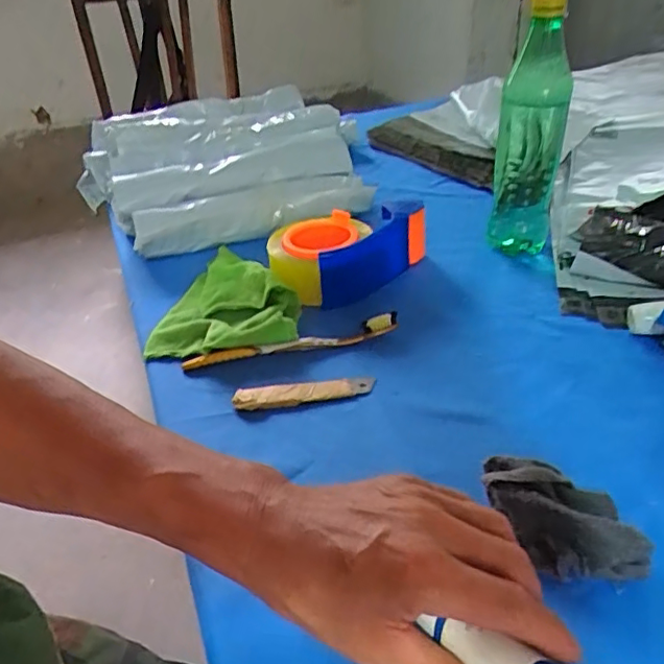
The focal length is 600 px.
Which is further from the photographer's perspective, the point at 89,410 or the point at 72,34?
the point at 72,34

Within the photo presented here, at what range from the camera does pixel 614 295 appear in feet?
1.846

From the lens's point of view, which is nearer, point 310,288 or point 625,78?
point 310,288

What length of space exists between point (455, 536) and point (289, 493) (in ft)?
0.277

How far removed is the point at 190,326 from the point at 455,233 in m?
0.329

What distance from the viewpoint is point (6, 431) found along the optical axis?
301mm

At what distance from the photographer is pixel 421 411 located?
44.3 cm

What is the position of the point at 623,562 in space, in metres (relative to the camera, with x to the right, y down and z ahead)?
(0.152, 0.120, 0.313)

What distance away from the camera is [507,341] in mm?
509

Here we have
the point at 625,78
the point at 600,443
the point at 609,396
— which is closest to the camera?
the point at 600,443

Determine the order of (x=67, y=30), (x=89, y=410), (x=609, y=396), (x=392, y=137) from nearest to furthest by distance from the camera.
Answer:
(x=89, y=410), (x=609, y=396), (x=392, y=137), (x=67, y=30)

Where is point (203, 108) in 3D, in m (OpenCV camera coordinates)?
(-0.178, -0.309, 0.829)

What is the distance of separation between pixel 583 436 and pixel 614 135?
0.543m

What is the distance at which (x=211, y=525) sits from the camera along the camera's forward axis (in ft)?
0.946

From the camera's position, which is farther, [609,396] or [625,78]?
[625,78]

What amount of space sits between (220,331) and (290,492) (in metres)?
0.235

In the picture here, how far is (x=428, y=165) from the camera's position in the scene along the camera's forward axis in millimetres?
842

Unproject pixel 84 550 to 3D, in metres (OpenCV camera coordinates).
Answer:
(-0.456, 0.402, 1.104)

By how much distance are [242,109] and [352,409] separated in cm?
58.8

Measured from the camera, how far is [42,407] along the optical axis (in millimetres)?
308

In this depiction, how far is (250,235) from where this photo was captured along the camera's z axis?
660 millimetres

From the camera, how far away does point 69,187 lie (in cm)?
246.9

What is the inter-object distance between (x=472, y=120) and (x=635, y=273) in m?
0.530
